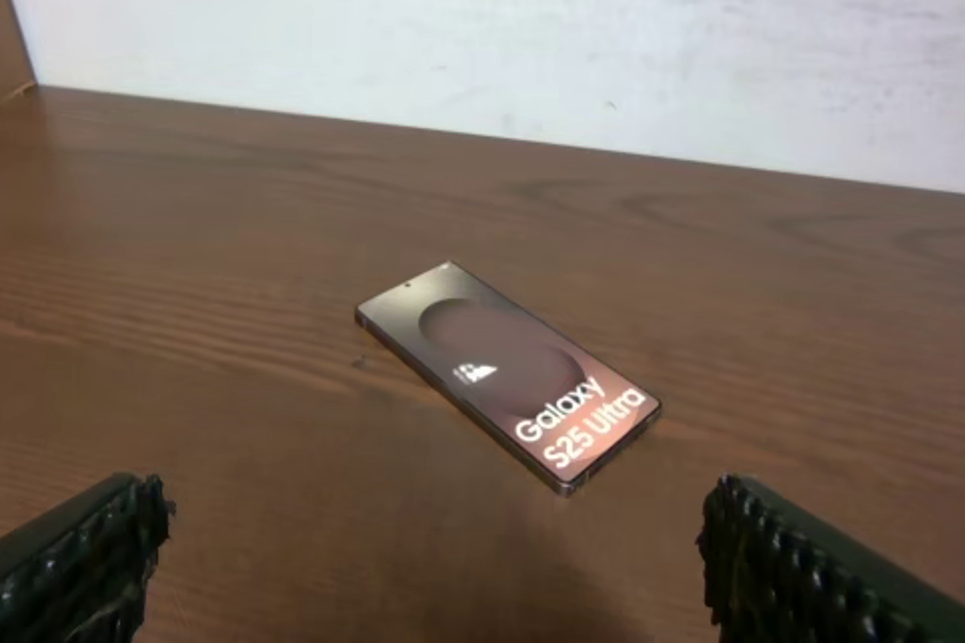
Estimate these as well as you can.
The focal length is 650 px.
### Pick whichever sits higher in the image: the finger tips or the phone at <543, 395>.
In the image, the phone at <543, 395> appears higher than the finger tips.

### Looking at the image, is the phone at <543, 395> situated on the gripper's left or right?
For the phone at <543, 395>, it's right.

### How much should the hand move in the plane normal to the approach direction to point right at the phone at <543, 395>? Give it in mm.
You'd move 54 millimetres right and 122 millimetres down.

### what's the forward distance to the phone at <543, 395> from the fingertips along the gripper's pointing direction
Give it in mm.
198 millimetres or so.

